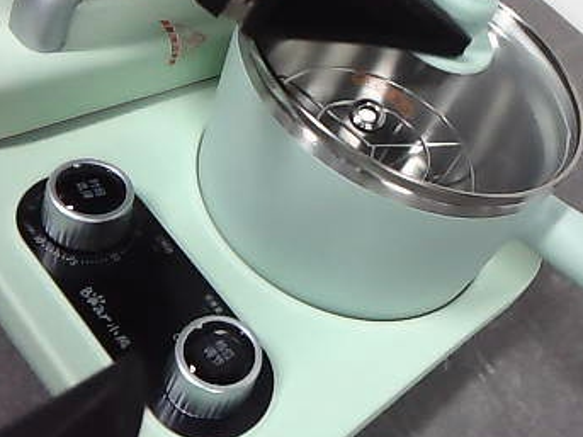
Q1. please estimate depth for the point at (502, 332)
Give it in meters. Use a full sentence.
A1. The camera sees the point at (502, 332) at a depth of 0.437 meters.

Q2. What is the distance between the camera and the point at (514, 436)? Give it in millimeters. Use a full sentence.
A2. The camera sees the point at (514, 436) at a depth of 395 millimeters.

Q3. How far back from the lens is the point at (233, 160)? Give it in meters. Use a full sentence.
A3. The distance between the lens and the point at (233, 160) is 0.323 meters.

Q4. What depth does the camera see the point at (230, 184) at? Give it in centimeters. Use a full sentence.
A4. The distance between the lens and the point at (230, 184) is 33.0 centimeters.

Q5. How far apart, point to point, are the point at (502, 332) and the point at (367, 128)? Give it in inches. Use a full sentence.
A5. The 3D distance between the point at (502, 332) and the point at (367, 128) comes to 6.0 inches.

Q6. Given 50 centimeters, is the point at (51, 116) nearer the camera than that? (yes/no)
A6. yes

